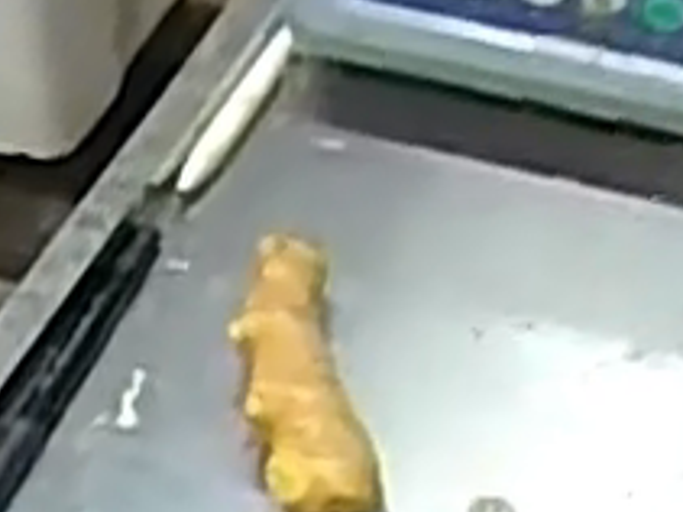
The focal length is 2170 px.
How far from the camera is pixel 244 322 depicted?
0.726 meters

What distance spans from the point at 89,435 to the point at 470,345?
132 millimetres

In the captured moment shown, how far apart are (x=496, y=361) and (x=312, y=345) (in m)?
0.068

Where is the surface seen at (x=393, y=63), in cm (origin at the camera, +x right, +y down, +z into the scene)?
(1.9, -7.2, 80.9)

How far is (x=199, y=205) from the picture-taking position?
0.803m

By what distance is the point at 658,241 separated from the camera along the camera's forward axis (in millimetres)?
777

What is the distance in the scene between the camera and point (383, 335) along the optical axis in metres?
0.742

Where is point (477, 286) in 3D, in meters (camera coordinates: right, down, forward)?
(0.048, 0.011, 0.764)

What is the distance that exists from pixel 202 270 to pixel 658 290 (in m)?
0.162

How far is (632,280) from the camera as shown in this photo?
757mm

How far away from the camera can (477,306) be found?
0.757m

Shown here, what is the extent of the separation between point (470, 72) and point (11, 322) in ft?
0.639

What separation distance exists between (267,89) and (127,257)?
0.346ft

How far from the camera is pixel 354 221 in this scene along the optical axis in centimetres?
77.4

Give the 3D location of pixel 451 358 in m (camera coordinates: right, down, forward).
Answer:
(0.037, 0.034, 0.735)

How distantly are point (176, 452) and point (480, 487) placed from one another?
0.100 metres

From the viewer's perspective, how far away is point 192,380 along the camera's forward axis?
2.382 ft

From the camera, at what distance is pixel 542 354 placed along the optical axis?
735mm
